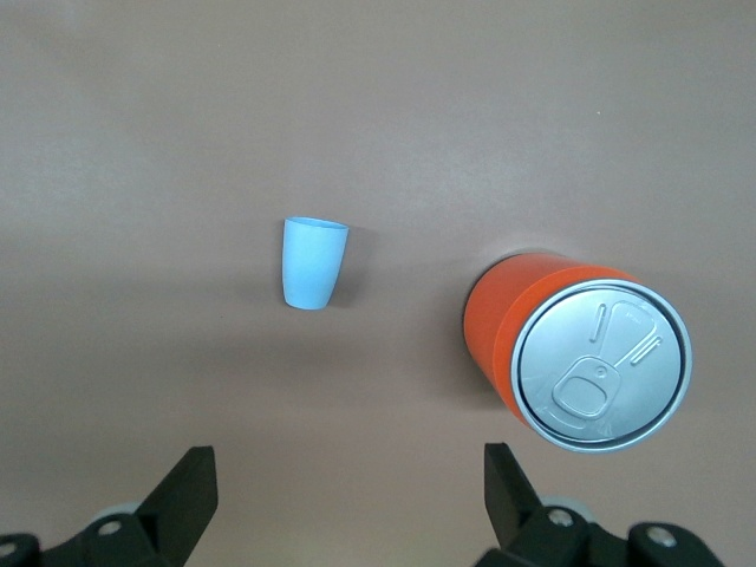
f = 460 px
### To be placed on the light-blue cup at [313, 241], does the can at [581, 347] have to go down or up in the frame?
up

### If the light-blue cup at [313, 241] is moved to line up with the still gripper, must that move be to the right?
Yes.

### Which direction, right or left, would a robot push the can at [581, 347] to get it to the light-blue cup at [313, 241]?
left

